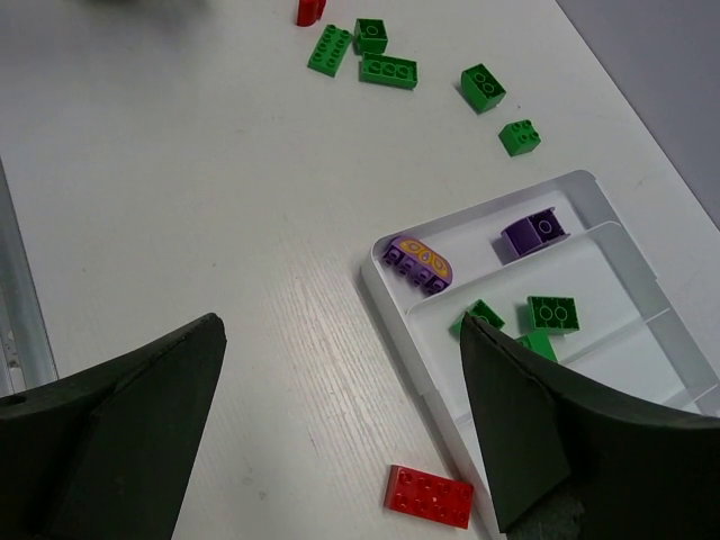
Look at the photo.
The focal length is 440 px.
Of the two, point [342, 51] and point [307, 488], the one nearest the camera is point [307, 488].
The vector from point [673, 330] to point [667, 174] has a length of 22.6 cm.
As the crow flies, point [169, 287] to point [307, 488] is 19.8 cm.
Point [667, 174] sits 54.5 cm from the camera.
